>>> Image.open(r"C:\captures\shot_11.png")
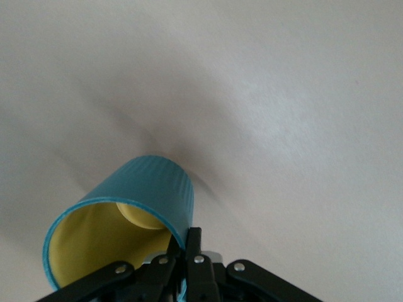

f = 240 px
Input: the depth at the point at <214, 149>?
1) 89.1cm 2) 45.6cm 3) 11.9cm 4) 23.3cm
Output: 4
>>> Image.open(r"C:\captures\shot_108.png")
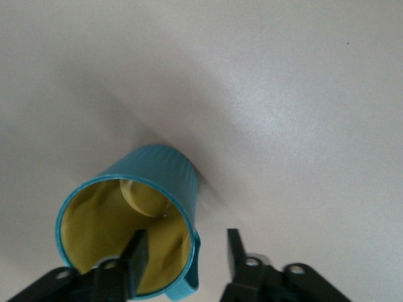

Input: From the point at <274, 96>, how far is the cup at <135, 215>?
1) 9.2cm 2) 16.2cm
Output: 2
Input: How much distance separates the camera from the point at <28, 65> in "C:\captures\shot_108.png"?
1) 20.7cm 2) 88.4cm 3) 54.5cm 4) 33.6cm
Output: 1
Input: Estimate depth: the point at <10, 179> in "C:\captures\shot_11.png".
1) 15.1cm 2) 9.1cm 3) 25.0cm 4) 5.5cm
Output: 3
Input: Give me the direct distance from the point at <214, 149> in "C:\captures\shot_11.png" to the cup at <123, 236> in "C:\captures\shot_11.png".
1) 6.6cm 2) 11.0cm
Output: 2
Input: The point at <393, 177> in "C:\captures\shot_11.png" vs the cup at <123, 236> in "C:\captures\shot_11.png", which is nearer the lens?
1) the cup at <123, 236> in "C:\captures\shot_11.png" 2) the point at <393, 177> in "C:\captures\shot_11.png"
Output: 1
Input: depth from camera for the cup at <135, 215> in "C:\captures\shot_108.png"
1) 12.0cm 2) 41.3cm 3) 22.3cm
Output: 3
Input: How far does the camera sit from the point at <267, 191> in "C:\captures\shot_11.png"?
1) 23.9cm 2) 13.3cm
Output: 1
